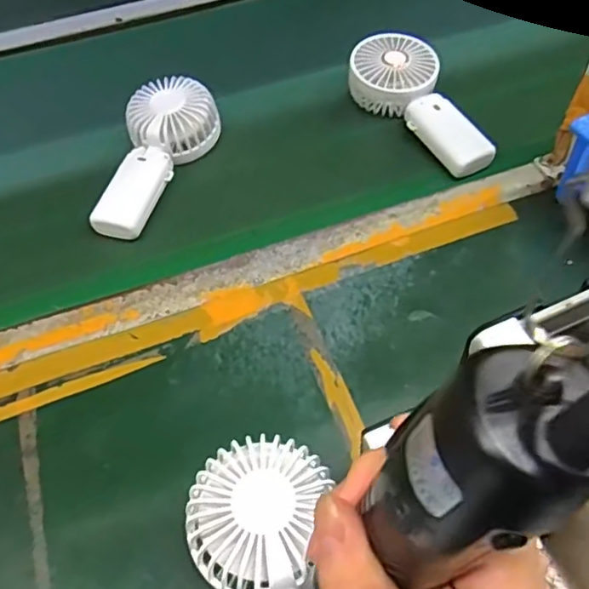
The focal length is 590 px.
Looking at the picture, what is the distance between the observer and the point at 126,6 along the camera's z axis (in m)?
0.728

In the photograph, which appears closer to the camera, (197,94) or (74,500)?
(74,500)

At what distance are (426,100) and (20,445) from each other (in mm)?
457

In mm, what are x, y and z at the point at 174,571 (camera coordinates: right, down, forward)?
(-73, 168, 358)

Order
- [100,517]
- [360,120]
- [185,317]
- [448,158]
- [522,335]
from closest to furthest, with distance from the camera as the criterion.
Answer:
1. [522,335]
2. [100,517]
3. [185,317]
4. [448,158]
5. [360,120]

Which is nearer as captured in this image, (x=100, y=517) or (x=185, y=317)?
(x=100, y=517)

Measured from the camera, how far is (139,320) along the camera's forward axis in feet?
1.537

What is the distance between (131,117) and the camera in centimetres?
56.7

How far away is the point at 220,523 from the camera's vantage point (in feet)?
1.042

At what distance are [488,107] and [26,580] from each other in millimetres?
579

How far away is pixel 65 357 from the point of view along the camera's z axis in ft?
1.476

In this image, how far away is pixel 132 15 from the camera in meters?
0.721

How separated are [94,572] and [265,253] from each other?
0.877 ft

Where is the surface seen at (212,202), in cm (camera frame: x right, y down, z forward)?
(-7.8, -8.7, 55.7)

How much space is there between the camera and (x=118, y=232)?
20.36 inches

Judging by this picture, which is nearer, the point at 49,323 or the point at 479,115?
the point at 49,323

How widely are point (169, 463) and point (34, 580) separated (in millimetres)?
104

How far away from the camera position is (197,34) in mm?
671

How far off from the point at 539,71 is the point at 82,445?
57.3 cm

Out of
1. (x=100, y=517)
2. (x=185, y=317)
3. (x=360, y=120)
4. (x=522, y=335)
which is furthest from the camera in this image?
(x=360, y=120)

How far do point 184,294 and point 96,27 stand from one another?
0.420 metres

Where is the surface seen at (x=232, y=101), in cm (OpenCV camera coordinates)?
(-6.5, -20.2, 61.9)

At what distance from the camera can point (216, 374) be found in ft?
1.430
